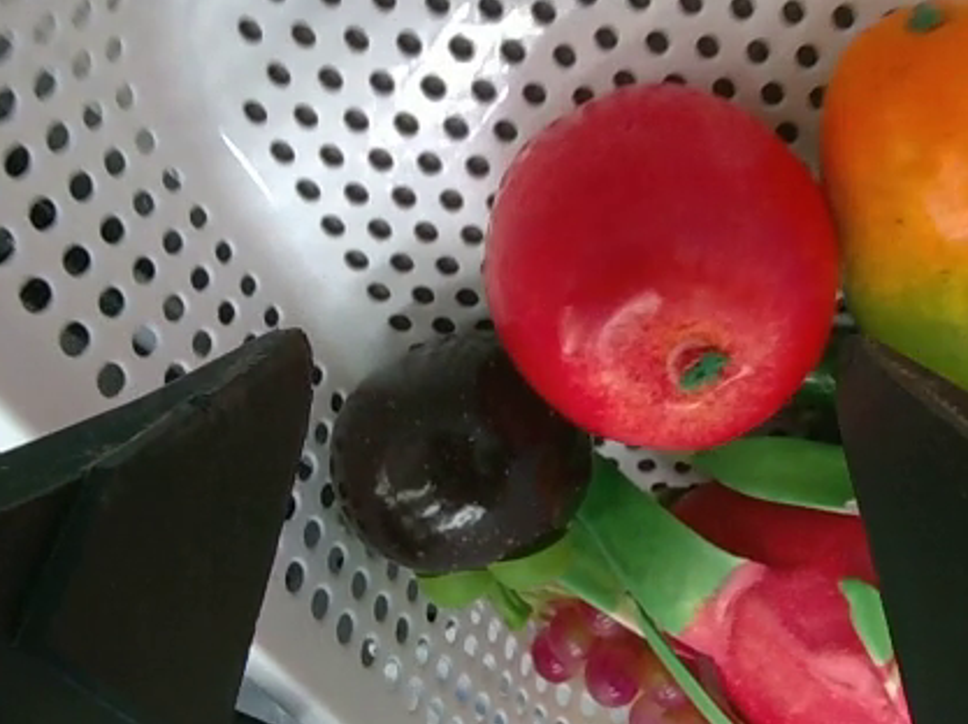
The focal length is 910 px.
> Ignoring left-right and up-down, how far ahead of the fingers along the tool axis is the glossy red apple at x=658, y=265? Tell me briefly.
2.3 cm more.
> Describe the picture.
Two dark gripper fingers reach into a white perforated basket holding what look like toy fruits, including a red apple, a dark purple round fruit, small grapes and an orange-green fruit.
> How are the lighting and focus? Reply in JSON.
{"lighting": "bright, with shiny reflections", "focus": "slightly soft"}
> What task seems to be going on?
The gripper seems to be about to pick up fruit from a perforated basket.
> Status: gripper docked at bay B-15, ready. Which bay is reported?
The reported bay is B-15.
